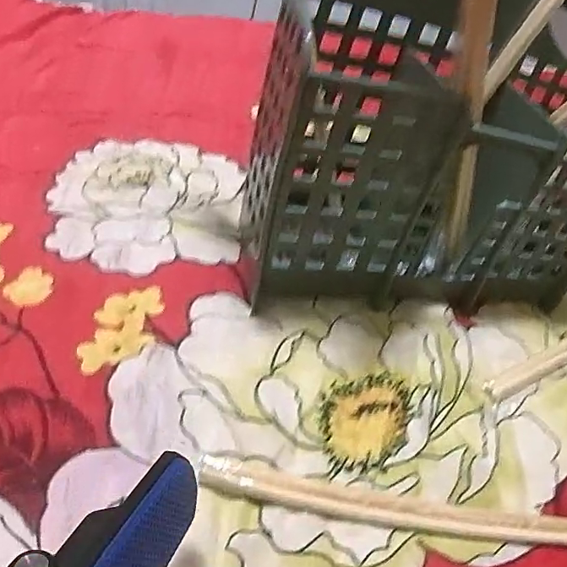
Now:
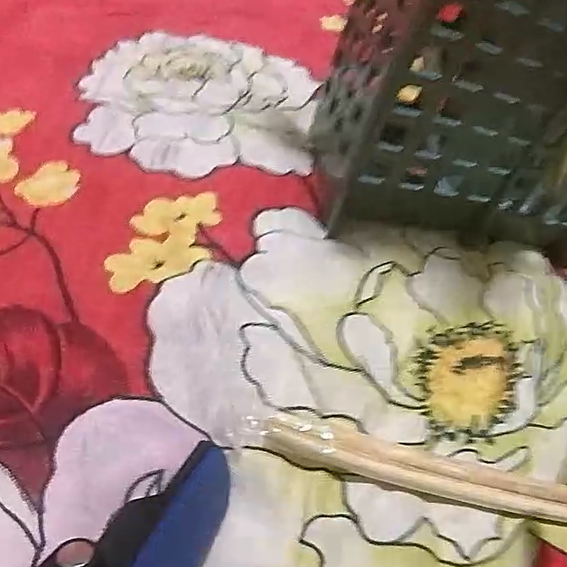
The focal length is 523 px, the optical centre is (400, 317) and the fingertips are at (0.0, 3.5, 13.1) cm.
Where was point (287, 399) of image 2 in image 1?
[215, 446]
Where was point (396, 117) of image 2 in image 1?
[288, 215]
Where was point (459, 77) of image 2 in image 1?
[335, 175]
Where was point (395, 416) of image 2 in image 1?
[301, 455]
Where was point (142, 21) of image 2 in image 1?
[96, 129]
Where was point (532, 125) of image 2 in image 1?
[409, 203]
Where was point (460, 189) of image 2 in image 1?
[357, 263]
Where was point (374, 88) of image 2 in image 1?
[269, 192]
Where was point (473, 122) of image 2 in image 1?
[355, 209]
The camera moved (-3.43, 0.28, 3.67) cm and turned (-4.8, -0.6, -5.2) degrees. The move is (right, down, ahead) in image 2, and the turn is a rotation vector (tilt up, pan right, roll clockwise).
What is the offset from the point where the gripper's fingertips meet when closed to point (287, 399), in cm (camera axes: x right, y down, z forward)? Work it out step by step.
Same point in image 1: (215, 446)
Lens distortion: too large to triangulate
Depth ≈ 12.9 cm
Right of the camera = (x − centre x) × depth / focal length = (287 − 400) × 12.9 / 523 = -2.8 cm
Down from the camera = (y − centre y) × depth / focal length = (399 − 317) × 12.9 / 523 = 2.0 cm
From the fingertips = (right, down, depth) − fingertips = (-2.8, 2.0, 12.9) − (0.0, 3.5, 13.1) = (-2.8, -1.5, -0.2) cm
Would the fingertips close on that exact spot? maybe
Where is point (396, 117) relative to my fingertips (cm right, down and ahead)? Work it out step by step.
Same point in image 1: (288, 215)
Lens distortion: small
With the camera's turn undone = (288, 215) rotated by (4.8, 0.6, 5.2) degrees = (303, 159)
Parallax in x = 303 − 396 = -93 px
Pixels from centre = 303 − 400 = -97 px
Depth = (focal length × move right − pixels from centre × move ahead) / parallax = (523 × (-3.43) − (-97) × 3.67) / (-93) = (-1793.89 − (-355.99)) / (-93) = -1437.9 / (-93) = 15.5 cm
Right of the camera ≈ -0.1 cm
Down from the camera ≈ -6.2 cm
From the fingertips = (right, down, depth) − fingertips = (-0.1, -6.2, 15.5) − (0.0, 3.5, 13.1) = (-0.1, -9.7, 2.4) cm
Would the fingertips close on that exact spot? no
